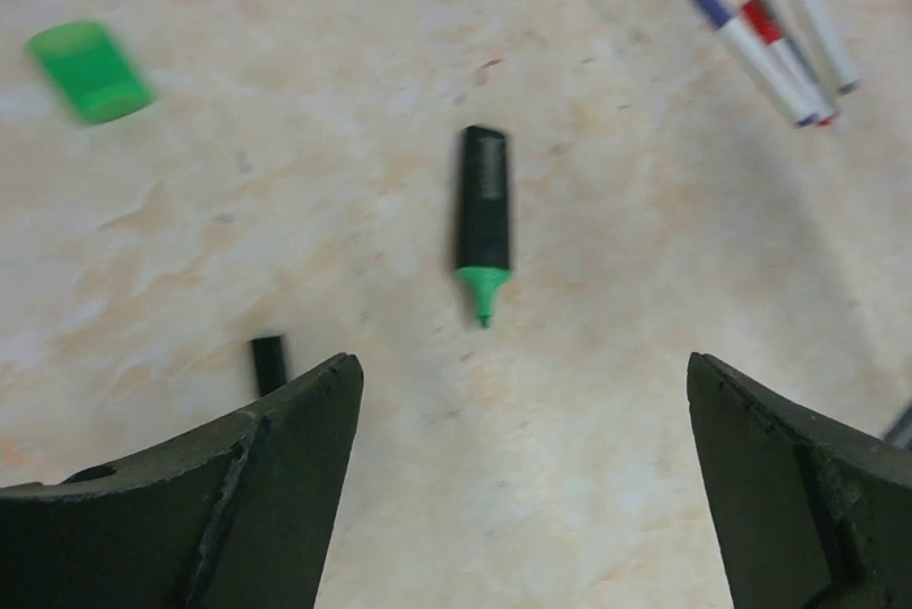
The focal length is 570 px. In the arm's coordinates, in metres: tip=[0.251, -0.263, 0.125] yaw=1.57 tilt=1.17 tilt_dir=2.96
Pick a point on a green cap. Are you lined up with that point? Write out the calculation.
Green cap: at (74, 51)
Where the gripper would land if lowered vertically: (421, 400)
Error right in the image ≈ -0.141 m
Error up in the image ≈ 0.118 m
Image right, in the arm's axes = (cos(yaw), sin(yaw)) = (cos(1.57), sin(1.57)) = (0.001, 1.000)
Image up, in the arm's axes = (-sin(yaw), cos(yaw)) = (-1.000, 0.001)
Move = error right × image right + error up × image up = -0.141 × (0.001, 1.000) + 0.118 × (-1.000, 0.001) = (-0.118, -0.141) m
Goal = tip + move = (0.251, -0.263) + (-0.118, -0.141) = (0.133, -0.404) m
Distance to move = √((-0.118)² + (-0.141)²) = 0.184 m
Lined up (within 0.02 m)? 0.184 ≥ 0.02, so no
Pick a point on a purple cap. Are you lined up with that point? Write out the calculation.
Purple cap: at (712, 9)
Where the gripper would land if lowered vertically: (421, 400)
Error right in the image ≈ 0.179 m
Error up in the image ≈ 0.263 m
Image right, in the arm's axes = (cos(yaw), sin(yaw)) = (cos(1.57), sin(1.57)) = (0.001, 1.000)
Image up, in the arm's axes = (-sin(yaw), cos(yaw)) = (-1.000, 0.001)
Move = error right × image right + error up × image up = 0.179 × (0.001, 1.000) + 0.263 × (-1.000, 0.001) = (-0.263, 0.179) m
Goal = tip + move = (0.251, -0.263) + (-0.263, 0.179) = (-0.012, -0.084) m
Distance to move = √((-0.263)² + 0.179²) = 0.318 m
Lined up (within 0.02 m)? 0.318 ≥ 0.02, so no
